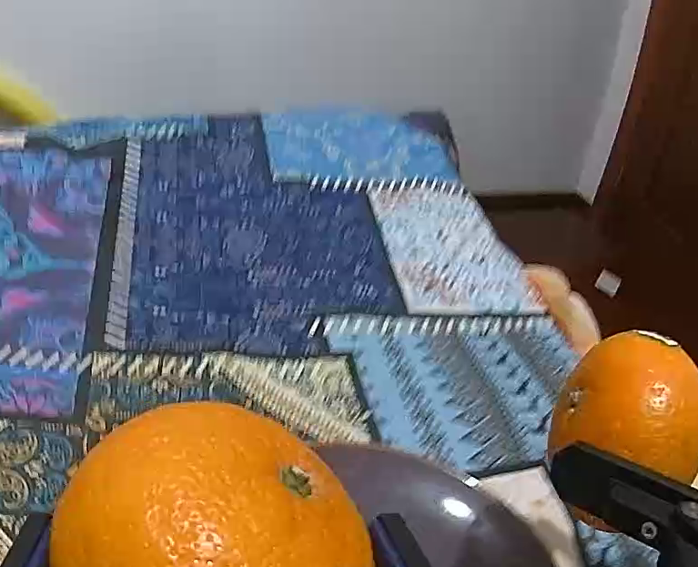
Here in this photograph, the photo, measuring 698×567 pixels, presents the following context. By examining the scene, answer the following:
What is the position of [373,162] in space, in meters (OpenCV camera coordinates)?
(0.025, -0.112, 0.513)

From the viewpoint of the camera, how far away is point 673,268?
1859mm

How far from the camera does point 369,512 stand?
0.802 feet

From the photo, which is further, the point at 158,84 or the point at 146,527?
the point at 158,84

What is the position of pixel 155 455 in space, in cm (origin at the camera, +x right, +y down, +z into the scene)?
(-3.3, 2.9, 8.9)

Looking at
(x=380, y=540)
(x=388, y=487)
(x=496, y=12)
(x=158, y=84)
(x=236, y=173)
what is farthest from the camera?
(x=496, y=12)

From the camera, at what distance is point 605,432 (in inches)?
5.75

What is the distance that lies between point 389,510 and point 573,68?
1.95m

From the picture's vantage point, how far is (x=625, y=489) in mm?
129

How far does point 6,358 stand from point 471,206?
40.4cm

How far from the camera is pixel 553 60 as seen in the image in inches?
67.46

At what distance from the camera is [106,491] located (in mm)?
82

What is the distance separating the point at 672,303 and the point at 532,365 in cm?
177.3

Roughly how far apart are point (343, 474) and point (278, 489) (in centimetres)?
17.2

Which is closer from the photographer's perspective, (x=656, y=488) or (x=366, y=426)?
(x=656, y=488)

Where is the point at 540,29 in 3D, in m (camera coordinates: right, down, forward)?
(0.647, -0.822, 1.605)

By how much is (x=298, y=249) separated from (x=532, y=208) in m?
1.86

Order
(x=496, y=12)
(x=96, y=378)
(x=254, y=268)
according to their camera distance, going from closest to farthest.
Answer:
(x=96, y=378)
(x=254, y=268)
(x=496, y=12)

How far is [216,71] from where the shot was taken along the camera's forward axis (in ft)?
3.96

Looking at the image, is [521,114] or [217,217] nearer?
[217,217]

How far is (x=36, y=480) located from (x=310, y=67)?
1.27 meters

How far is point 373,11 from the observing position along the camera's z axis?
51.61 inches

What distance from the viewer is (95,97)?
1088mm
